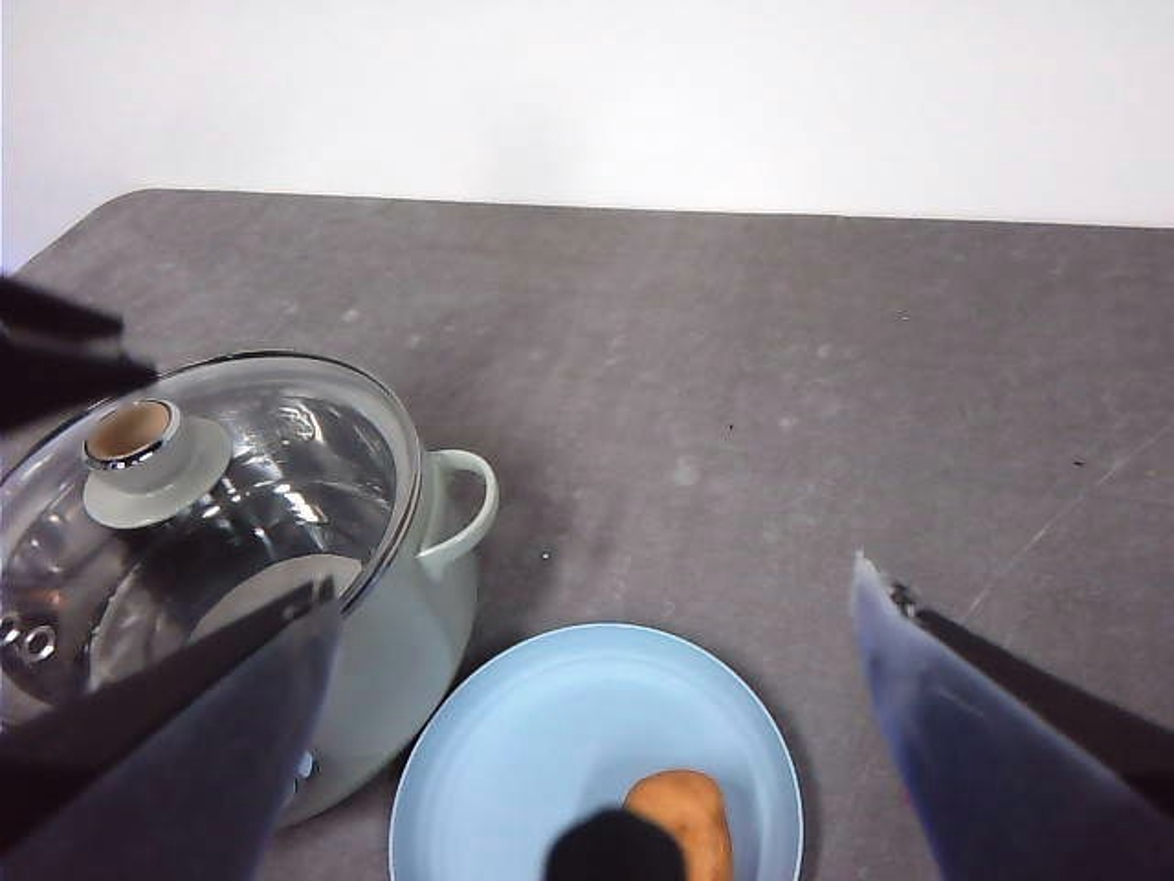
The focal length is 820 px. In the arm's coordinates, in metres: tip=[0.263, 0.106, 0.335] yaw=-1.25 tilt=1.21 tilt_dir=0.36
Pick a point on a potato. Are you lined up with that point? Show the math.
Potato: pixel (681, 808)
Going straight down, the gripper lands: below the picture
Error right in the picture ≈ 0.014 m
Error up in the picture ≈ 0.082 m
Picture right, in the arm's axes = (cos(yaw), sin(yaw)) = (cos(-1.25), sin(-1.25)) = (0.315, -0.949)
Picture up, in the arm's axes = (-sin(yaw), cos(yaw)) = (0.949, 0.315)
Move = error right × picture right + error up × picture up = 0.014 × (0.315, -0.949) + 0.082 × (0.949, 0.315) = (0.082, 0.013) m
New position = tip + move = (0.263, 0.106) + (0.082, 0.013) = (0.345, 0.119) m
Length of the move = √(0.082² + 0.013²) = 0.083 m
Lined up (within 0.02 m)? 0.083 ≥ 0.02, so no
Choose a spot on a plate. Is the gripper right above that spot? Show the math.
Plate: pixel (551, 733)
Going straight down, the gripper lands: below the picture
Error right in the picture ≈ -0.055 m
Error up in the picture ≈ 0.147 m
Picture right, in the arm's axes = (cos(yaw), sin(yaw)) = (cos(-1.25), sin(-1.25)) = (0.315, -0.949)
Picture up, in the arm's axes = (-sin(yaw), cos(yaw)) = (0.949, 0.315)
Move = error right × picture right + error up × picture up = -0.055 × (0.315, -0.949) + 0.147 × (0.949, 0.315) = (0.122, 0.099) m
New position = tip + move = (0.263, 0.106) + (0.122, 0.099) = (0.385, 0.205) m
Length of the move = √(0.122² + 0.099²) = 0.157 m
Lined up (within 0.02 m)? 0.157 ≥ 0.02, so no
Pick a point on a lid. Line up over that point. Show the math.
Lid: pixel (276, 496)
Going straight down, the gripper lands: below the picture
Error right in the picture ≈ -0.228 m
Error up in the picture ≈ 0.282 m
Picture right, in the arm's axes = (cos(yaw), sin(yaw)) = (cos(-1.25), sin(-1.25)) = (0.315, -0.949)
Picture up, in the arm's axes = (-sin(yaw), cos(yaw)) = (0.949, 0.315)
Move = error right × picture right + error up × picture up = -0.228 × (0.315, -0.949) + 0.282 × (0.949, 0.315) = (0.196, 0.305) m
New position = tip + move = (0.263, 0.106) + (0.196, 0.305) = (0.459, 0.411) m
Length of the move = √(0.196² + 0.305²) = 0.363 m
Lined up to begin with (within 0.02 m)? 0.363 ≥ 0.02, so no
